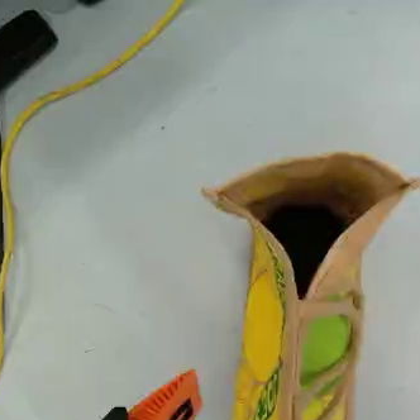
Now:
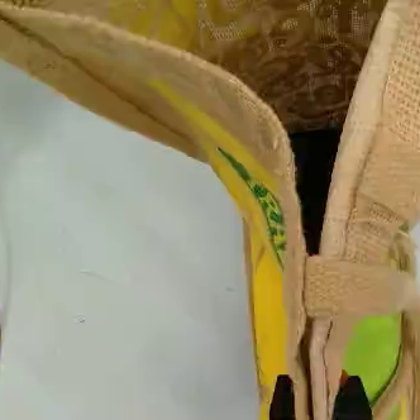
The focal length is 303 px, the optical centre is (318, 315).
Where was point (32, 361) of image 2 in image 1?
[30, 386]
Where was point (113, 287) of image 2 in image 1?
[122, 321]
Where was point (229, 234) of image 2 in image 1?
[238, 281]
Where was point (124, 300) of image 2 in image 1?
[131, 333]
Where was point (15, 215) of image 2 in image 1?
[40, 248]
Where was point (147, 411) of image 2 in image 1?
out of view
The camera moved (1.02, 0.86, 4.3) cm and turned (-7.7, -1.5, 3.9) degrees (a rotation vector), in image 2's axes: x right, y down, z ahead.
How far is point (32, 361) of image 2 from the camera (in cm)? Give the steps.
Same point in image 1: (30, 386)
Lens distortion: too large to triangulate
Depth by eye ≈ 59.1 cm
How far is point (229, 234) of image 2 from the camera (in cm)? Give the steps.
Same point in image 1: (238, 281)
Lens distortion: small
Corrected for the turn = (238, 281) rotated by (7.7, 1.5, -3.9) degrees = (241, 245)
Disparity in x = 241 − 229 = 12 px
Pixels from centre = 241 − 318 = -77 px
Depth = (focal length × move right − pixels from centre × move ahead) ÷ disparity = (303 × 1.02 − (-77) × 4.3) ÷ 12 = (309.06 − (-331.1)) ÷ 12 = 640.16 ÷ 12 = 53.3 cm
